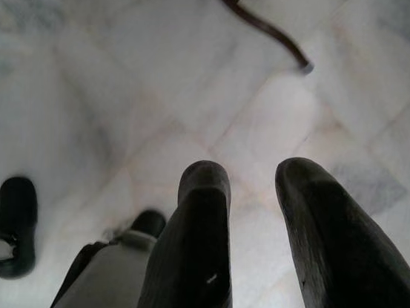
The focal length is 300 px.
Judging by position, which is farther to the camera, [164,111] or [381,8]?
[381,8]

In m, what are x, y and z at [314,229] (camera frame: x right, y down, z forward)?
(0.024, 0.017, 0.066)

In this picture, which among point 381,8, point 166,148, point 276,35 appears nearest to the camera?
point 276,35

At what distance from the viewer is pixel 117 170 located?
625mm

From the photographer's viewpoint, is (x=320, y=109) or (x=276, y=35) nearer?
(x=276, y=35)

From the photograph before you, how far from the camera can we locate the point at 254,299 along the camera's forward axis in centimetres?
62.9

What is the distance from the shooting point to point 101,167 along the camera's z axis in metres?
0.62

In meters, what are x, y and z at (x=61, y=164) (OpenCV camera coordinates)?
(-0.293, 0.021, 0.617)

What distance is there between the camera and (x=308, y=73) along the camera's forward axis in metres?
0.67

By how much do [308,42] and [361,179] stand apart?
0.33 metres

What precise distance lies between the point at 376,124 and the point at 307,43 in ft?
0.80

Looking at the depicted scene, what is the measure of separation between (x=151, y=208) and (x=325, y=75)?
0.48 m

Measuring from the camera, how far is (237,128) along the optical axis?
65.2cm

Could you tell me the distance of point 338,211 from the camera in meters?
0.07

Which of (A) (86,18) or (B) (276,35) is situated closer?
(B) (276,35)

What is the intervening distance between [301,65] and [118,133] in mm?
417

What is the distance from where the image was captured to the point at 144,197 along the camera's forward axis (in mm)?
625

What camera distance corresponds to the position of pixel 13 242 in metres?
0.57

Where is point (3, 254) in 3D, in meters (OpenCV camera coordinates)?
(-0.369, 0.183, 0.557)

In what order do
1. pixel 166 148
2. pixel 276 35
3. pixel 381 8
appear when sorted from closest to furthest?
1. pixel 276 35
2. pixel 166 148
3. pixel 381 8

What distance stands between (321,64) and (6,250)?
74.8 cm

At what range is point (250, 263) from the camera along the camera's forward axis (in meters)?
0.63

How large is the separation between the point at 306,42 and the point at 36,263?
0.74 m
